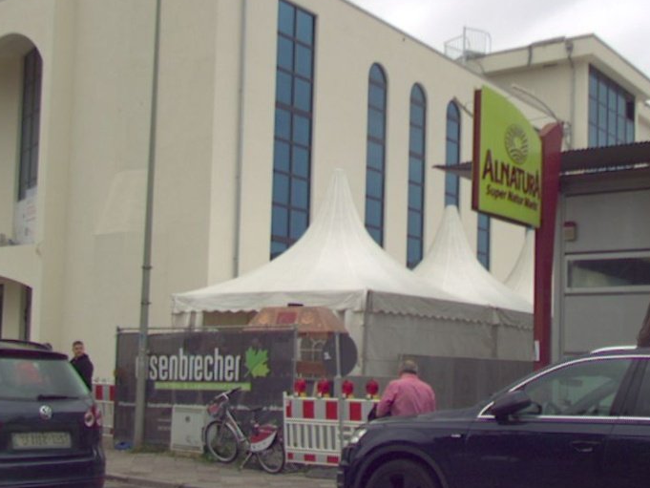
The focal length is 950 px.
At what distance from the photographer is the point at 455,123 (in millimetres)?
33459

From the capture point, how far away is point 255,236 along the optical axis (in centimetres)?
2428

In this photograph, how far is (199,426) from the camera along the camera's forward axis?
14310mm

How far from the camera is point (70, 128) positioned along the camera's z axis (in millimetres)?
26543

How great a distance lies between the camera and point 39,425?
22.8 feet

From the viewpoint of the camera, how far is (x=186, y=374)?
1506 centimetres

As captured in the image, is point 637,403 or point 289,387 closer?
point 637,403

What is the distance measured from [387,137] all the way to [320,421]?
1755 centimetres

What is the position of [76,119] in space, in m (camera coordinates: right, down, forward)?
(-6.91, -3.34, 26.46)

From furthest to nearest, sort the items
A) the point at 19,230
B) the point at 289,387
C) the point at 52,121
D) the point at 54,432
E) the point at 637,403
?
the point at 19,230, the point at 52,121, the point at 289,387, the point at 54,432, the point at 637,403

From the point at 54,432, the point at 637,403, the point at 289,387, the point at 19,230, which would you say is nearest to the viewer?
the point at 637,403

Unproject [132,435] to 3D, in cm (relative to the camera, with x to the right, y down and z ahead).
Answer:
(-156, 150, 756)

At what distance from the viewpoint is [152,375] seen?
15.2 m

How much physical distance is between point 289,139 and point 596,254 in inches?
440

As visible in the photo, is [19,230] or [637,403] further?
[19,230]

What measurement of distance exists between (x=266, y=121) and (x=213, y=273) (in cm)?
440

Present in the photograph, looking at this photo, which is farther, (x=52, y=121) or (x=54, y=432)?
(x=52, y=121)

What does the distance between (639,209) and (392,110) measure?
48.1 ft

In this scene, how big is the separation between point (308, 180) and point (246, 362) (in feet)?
40.6

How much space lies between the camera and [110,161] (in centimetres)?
2540

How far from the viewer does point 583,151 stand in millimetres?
15337

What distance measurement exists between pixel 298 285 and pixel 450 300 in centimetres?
343

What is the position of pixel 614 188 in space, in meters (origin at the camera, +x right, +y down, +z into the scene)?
(4.93, -0.91, 16.49)
